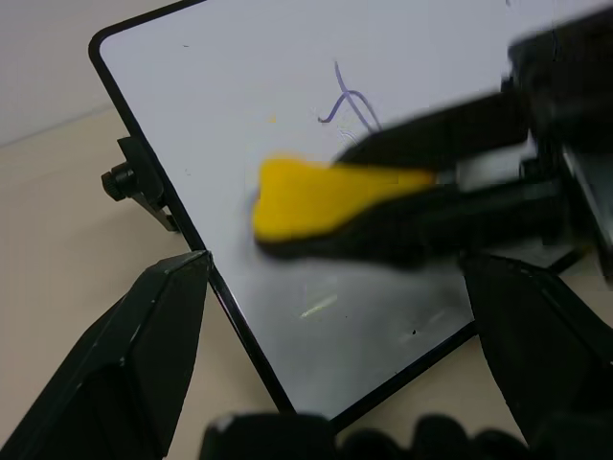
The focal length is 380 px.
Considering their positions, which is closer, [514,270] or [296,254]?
[514,270]

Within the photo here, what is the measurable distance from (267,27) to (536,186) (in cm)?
14.2

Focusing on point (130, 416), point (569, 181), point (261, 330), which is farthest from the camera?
point (261, 330)

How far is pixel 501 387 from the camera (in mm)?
85

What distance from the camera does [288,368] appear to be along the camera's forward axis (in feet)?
0.437

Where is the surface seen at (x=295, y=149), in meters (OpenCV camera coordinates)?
(-0.004, -0.036, 0.162)

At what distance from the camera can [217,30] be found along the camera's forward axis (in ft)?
0.576

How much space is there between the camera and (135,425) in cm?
6.5

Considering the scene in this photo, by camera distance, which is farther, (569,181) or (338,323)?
(338,323)

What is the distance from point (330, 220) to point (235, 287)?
44 millimetres

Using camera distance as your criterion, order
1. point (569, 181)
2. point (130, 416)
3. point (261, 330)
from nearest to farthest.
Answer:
1. point (130, 416)
2. point (569, 181)
3. point (261, 330)

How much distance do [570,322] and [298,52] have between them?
0.159m

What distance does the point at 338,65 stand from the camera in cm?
17.7

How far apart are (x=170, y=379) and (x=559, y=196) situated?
0.105 meters

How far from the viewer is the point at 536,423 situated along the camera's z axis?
0.073 metres

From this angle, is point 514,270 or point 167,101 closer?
point 514,270

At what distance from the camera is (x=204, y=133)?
16.0 centimetres

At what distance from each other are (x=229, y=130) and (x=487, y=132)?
3.98 inches

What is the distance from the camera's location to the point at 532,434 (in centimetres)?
7.4

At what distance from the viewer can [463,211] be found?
0.103 metres

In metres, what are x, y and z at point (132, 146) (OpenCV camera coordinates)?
(-0.070, -0.035, 0.152)

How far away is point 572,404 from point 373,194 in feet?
0.279

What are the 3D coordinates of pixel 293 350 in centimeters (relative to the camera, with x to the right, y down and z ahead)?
(-0.4, 4.2, 13.5)
